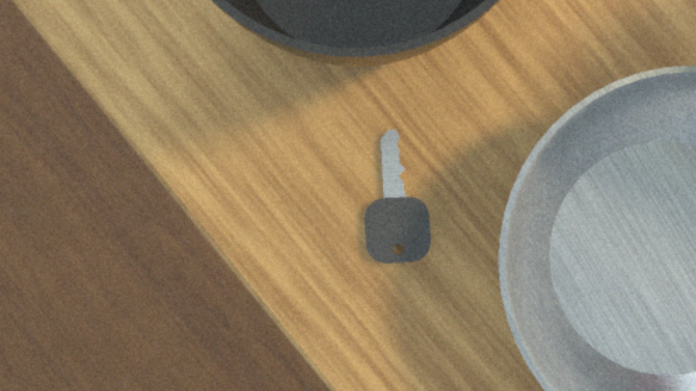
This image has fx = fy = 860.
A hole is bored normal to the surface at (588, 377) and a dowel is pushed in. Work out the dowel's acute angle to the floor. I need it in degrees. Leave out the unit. 43
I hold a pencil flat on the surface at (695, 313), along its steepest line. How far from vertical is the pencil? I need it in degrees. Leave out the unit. 90
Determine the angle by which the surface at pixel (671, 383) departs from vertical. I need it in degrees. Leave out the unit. 50
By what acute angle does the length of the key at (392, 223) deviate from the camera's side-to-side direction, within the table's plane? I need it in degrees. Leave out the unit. 87
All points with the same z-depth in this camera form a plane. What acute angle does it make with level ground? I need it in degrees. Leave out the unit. 2
